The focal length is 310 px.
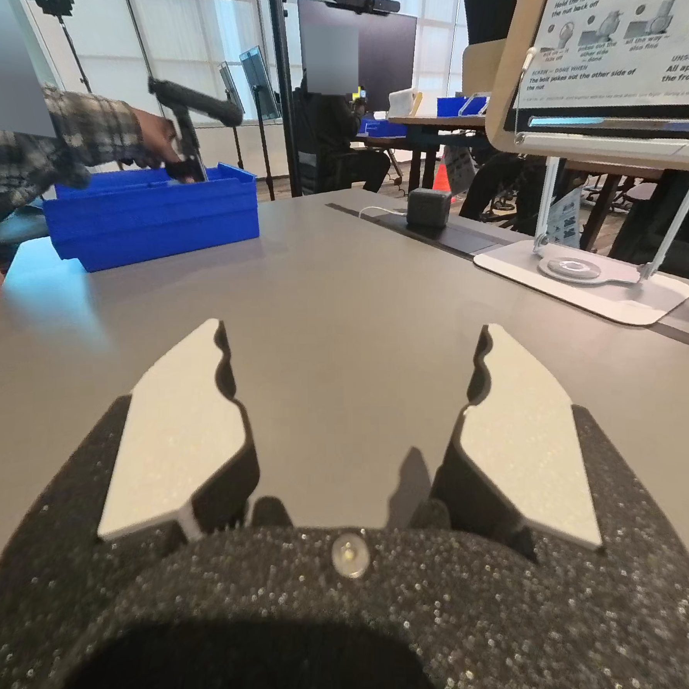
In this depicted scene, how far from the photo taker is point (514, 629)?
42 mm

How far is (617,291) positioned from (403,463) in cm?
36.8

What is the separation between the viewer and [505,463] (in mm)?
67

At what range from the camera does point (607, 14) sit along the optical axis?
0.949ft

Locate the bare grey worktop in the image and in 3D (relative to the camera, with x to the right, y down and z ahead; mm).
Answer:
(343, 273), at (0, -104, 445)

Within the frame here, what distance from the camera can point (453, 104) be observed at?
6.568ft

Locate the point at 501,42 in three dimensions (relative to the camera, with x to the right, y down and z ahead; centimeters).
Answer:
(80.7, -155.0, 153.9)

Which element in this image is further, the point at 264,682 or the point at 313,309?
the point at 313,309

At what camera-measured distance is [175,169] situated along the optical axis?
0.495 metres

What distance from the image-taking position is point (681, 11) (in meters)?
0.252

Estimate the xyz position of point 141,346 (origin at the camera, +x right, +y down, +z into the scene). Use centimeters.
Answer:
(-20.4, 0.0, 32.1)

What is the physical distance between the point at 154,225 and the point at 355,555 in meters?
0.551

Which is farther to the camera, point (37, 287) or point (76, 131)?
point (37, 287)

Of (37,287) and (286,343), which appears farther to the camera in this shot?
(37,287)

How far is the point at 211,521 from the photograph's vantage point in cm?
6.6

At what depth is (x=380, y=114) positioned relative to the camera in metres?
4.752

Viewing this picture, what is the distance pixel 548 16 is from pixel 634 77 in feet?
0.418

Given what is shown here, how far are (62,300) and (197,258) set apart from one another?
0.582 feet
